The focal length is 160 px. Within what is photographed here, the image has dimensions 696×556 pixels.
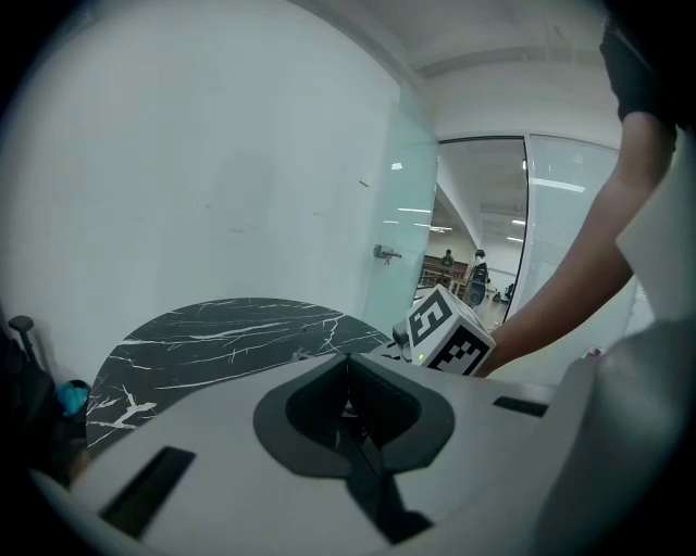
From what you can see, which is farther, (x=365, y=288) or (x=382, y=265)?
(x=365, y=288)

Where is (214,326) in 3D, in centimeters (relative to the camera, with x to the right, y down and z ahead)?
(-39.1, 15.0, 39.9)

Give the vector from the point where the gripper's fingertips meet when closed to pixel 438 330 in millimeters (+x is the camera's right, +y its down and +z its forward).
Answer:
(74, -5, 20)

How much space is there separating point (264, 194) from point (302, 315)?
529mm

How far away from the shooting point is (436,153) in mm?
1374

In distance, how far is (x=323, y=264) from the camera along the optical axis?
0.886 meters

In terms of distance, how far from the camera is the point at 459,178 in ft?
7.386

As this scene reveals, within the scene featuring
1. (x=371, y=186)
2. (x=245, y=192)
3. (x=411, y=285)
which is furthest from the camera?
(x=411, y=285)

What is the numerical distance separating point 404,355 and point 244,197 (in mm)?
741

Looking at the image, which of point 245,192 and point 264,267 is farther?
point 264,267

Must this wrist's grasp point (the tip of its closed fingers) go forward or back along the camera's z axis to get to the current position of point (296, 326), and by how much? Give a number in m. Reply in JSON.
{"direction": "forward", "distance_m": 0.413}

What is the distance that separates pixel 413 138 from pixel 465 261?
364.5 cm

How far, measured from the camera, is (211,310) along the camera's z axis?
473mm

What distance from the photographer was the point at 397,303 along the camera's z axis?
4.830 feet

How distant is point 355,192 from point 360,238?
28.0 centimetres

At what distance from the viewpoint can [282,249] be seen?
0.721 metres

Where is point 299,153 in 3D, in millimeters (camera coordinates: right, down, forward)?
(-219, -573, 647)

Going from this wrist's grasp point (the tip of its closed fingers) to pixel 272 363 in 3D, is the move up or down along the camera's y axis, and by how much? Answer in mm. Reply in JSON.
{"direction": "down", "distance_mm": 153}

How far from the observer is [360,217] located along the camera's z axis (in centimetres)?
97.5

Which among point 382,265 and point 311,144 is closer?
point 311,144

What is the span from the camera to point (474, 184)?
8.031ft

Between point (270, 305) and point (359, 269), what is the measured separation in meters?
0.614

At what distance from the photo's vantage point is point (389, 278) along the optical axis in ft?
4.259

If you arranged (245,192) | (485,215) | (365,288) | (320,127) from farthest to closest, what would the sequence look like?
(485,215), (365,288), (320,127), (245,192)

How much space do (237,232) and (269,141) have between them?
418 mm

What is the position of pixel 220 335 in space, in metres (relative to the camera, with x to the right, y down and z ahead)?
(-0.348, 0.164, 0.373)

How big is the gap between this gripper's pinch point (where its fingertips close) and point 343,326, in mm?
499
